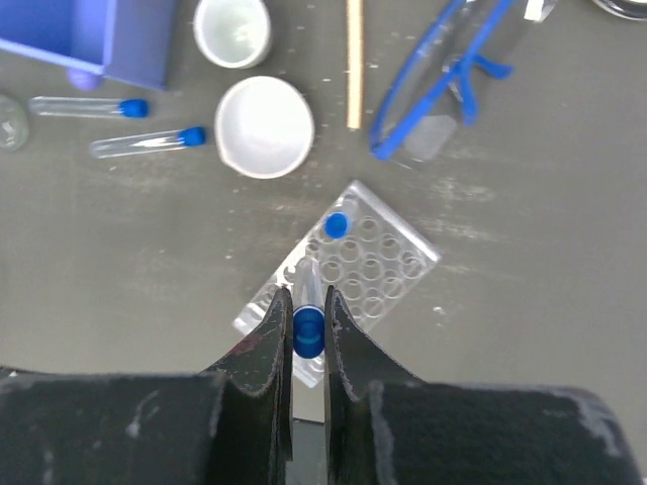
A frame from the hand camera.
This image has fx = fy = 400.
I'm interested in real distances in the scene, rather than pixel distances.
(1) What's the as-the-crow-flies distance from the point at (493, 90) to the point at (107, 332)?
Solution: 35.6 cm
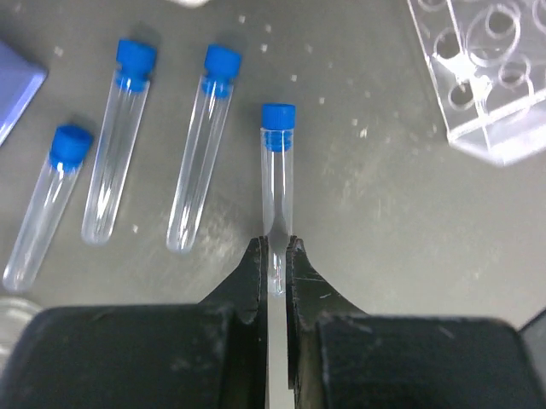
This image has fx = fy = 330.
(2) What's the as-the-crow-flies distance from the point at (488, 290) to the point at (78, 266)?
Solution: 20.5 cm
